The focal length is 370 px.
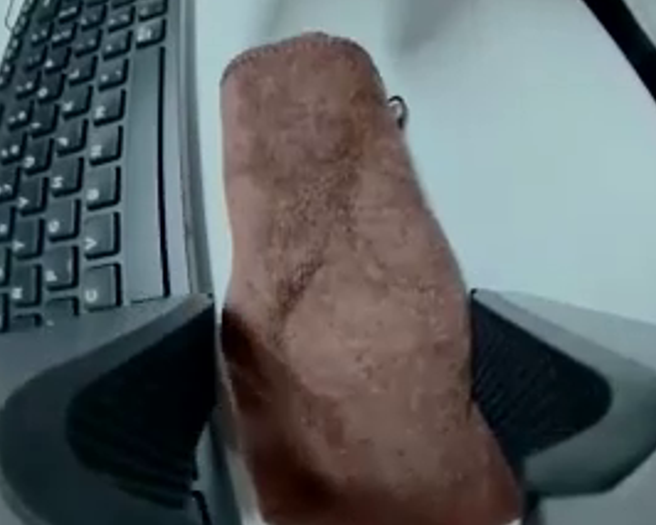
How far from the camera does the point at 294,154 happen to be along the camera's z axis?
0.109 metres

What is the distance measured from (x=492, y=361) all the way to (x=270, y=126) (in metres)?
0.093

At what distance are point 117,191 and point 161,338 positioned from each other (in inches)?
2.68

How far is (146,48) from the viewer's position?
0.138 metres

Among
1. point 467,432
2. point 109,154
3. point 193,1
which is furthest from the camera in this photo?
point 193,1

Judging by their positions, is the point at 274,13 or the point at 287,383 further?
the point at 274,13

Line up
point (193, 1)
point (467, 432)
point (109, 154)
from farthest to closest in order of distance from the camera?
point (193, 1)
point (109, 154)
point (467, 432)

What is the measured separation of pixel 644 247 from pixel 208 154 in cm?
16.3

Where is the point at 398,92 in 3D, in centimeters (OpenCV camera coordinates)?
(2.7, -6.3, 12.9)

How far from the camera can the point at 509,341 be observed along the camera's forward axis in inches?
3.65

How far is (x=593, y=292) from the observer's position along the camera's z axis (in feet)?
0.362

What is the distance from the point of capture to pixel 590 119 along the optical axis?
11.4cm

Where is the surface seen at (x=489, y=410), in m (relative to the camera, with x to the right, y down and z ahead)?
(0.043, 0.043, 0.104)

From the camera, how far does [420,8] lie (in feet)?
0.429

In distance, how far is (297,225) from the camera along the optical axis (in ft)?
0.360

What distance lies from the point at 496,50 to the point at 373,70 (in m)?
0.058

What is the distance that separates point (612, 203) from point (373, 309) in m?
0.089

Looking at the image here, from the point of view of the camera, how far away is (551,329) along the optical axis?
0.083 m

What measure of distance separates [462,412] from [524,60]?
126 millimetres

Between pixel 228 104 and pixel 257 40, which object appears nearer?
pixel 228 104

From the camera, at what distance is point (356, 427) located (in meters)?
0.106

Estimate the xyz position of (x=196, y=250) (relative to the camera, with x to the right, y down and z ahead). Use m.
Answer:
(-0.047, -0.003, 0.133)
